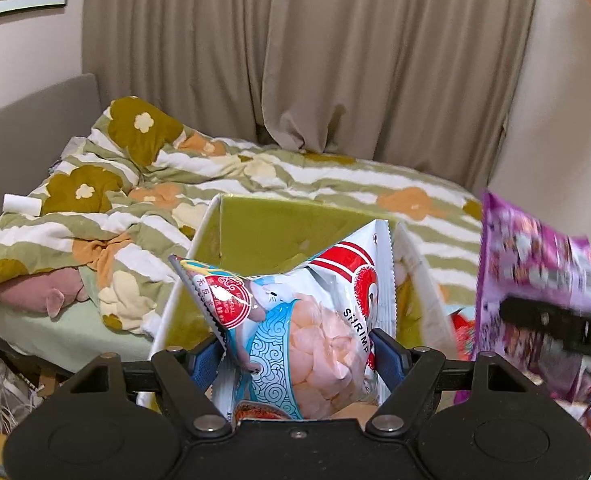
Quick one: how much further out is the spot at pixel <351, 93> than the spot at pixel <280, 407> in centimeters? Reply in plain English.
Looks like 109.3 cm.
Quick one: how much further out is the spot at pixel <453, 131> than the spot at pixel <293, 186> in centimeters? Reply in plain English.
Looks like 23.1 cm.
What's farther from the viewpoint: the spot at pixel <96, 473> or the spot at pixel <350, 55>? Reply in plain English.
The spot at pixel <350, 55>, by depth.
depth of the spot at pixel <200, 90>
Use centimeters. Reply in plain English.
Estimated at 127.3 cm.
